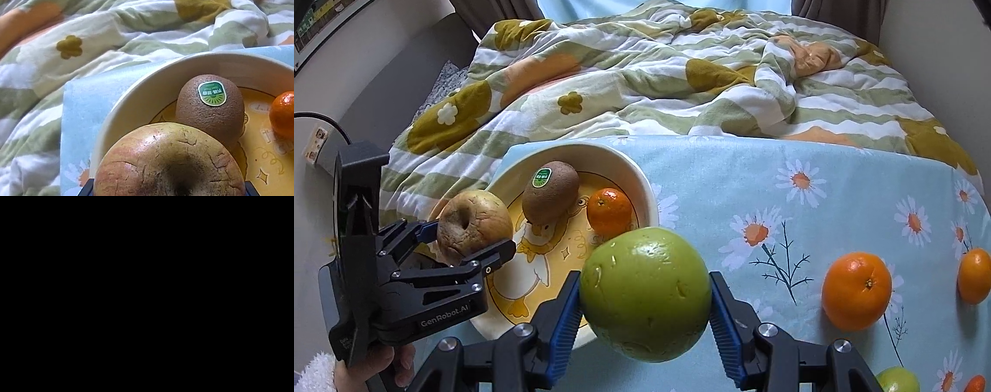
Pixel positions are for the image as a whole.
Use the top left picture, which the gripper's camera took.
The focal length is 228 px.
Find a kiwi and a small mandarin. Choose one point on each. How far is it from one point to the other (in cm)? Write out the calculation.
Kiwi: at (210, 109), depth ≈ 14.4 cm
Small mandarin: at (292, 114), depth ≈ 14.7 cm
Gap across the image ≈ 6.3 cm
Depth gap = 14.7 - 14.4 = 0.3 cm
Straight-line distance = √(gap across the image² + depth gap²) = √(6.3² + 0.3²) = 6.3 cm
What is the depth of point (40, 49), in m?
0.47
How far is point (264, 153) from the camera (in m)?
0.16
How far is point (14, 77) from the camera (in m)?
0.43
